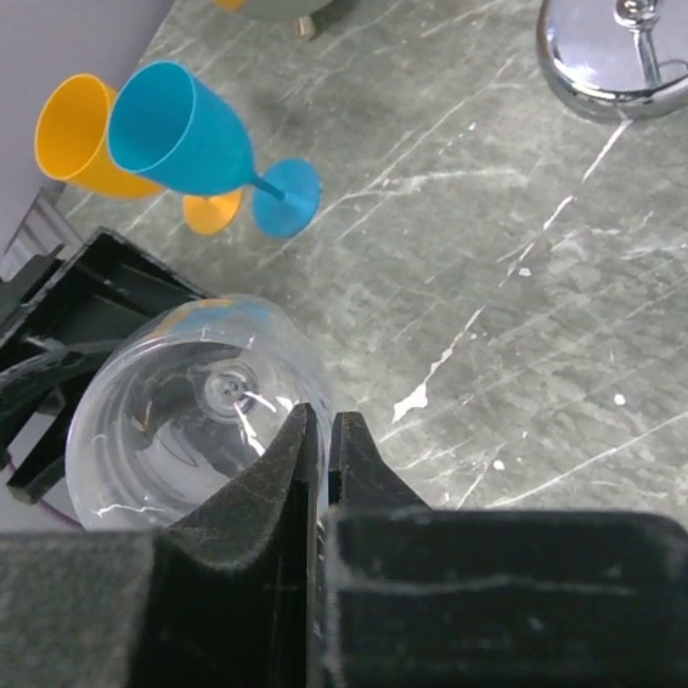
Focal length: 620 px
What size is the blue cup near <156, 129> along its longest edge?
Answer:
10.6 centimeters
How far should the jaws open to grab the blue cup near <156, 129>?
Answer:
7.1 centimeters
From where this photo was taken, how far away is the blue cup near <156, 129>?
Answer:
47.6 centimeters
